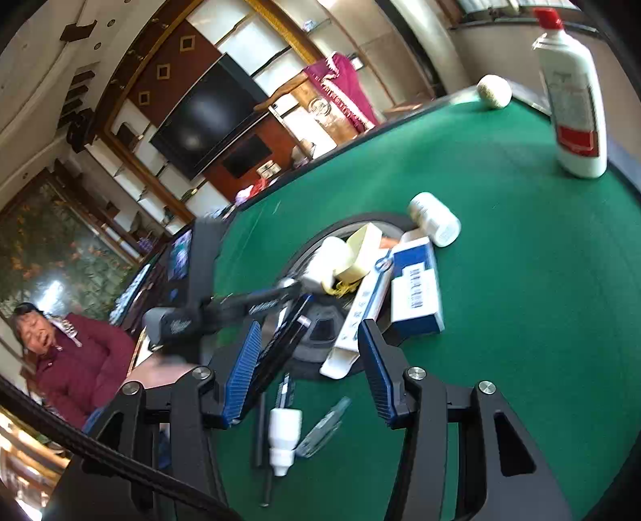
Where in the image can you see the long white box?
[360, 317]

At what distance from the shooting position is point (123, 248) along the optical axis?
243.2 centimetres

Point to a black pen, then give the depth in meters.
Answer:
(262, 426), 0.195 meters

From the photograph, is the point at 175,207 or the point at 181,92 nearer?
the point at 181,92

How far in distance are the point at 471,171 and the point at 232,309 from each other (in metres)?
0.31

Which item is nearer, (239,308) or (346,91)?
(239,308)

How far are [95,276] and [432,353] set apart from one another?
128.70 inches

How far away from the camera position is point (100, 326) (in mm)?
600

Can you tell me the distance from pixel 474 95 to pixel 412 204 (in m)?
0.39

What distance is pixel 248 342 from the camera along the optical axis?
98 millimetres

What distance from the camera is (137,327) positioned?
3.978 ft

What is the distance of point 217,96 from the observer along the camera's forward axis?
158.5 centimetres

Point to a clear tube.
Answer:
(324,426)

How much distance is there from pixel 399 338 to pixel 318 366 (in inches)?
3.15

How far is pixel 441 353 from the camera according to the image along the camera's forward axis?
15.9cm

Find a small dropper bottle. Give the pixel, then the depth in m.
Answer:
(284, 438), 0.162 m

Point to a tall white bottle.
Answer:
(574, 96)

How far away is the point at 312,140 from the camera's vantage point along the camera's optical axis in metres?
1.95

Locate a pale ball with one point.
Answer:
(494, 90)

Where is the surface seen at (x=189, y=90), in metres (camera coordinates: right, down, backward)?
(-1.086, -1.456, -1.521)

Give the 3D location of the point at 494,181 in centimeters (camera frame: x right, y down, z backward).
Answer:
(19.8, -8.9, -22.0)

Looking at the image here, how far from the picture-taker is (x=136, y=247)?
2582 mm
